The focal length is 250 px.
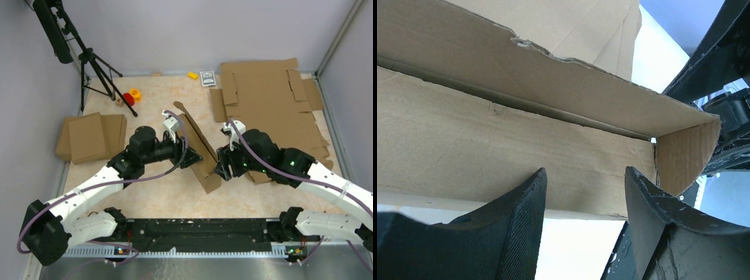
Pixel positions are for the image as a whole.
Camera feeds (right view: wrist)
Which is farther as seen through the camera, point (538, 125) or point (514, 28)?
point (514, 28)

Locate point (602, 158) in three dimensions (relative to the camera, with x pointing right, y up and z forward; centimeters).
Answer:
(2.8, -1.3, 17.4)

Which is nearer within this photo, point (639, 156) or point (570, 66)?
point (570, 66)

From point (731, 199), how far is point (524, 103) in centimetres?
53.5

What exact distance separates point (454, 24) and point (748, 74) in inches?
7.88

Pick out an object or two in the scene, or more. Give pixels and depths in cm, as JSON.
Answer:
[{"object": "box", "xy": [481, 134], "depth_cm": 14.1}]

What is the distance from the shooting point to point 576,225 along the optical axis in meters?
0.346

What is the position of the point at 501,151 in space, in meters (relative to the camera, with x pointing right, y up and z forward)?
(-0.034, -0.007, 0.144)

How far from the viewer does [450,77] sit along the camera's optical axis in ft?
0.442

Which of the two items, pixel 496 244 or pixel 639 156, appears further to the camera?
pixel 639 156

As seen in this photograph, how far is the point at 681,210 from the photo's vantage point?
81 mm

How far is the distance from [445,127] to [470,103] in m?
0.019

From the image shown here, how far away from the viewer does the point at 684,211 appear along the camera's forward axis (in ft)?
0.259

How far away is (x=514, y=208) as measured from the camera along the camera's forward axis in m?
0.087

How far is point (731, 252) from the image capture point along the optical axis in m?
0.041

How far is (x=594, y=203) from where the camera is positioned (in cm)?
16.4

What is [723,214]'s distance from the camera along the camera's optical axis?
0.475m

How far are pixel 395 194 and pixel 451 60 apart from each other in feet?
0.216
